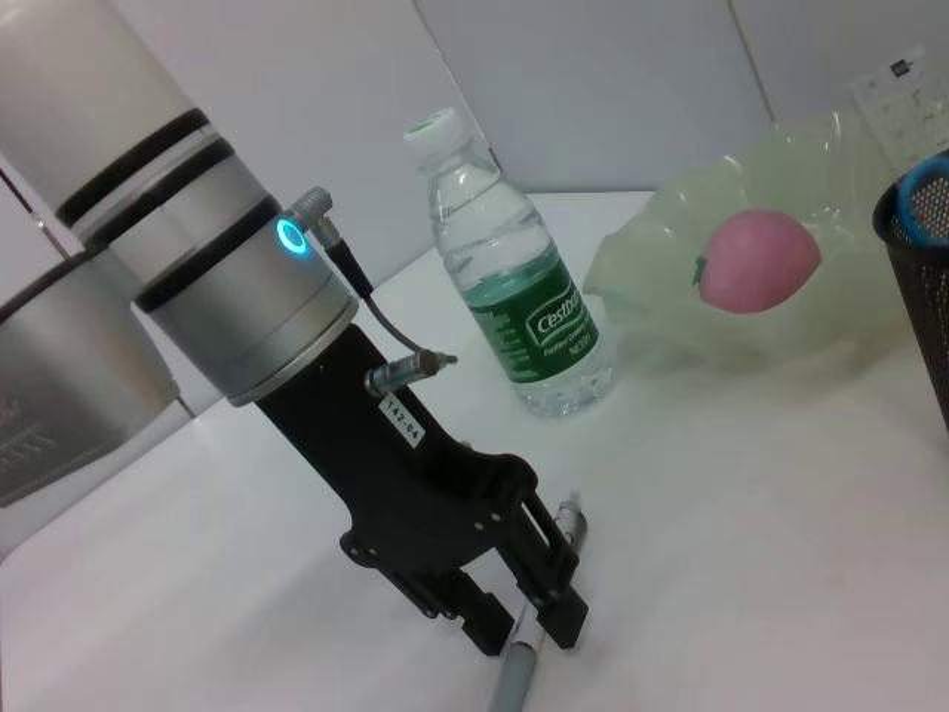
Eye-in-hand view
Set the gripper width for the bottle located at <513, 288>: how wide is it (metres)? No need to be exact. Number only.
0.06
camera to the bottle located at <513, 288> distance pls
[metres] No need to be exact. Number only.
0.48
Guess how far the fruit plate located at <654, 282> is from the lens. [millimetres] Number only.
534
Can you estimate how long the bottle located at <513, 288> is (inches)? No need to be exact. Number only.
7
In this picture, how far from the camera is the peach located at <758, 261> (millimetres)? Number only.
452
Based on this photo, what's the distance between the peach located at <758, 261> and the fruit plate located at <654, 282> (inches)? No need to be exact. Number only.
4
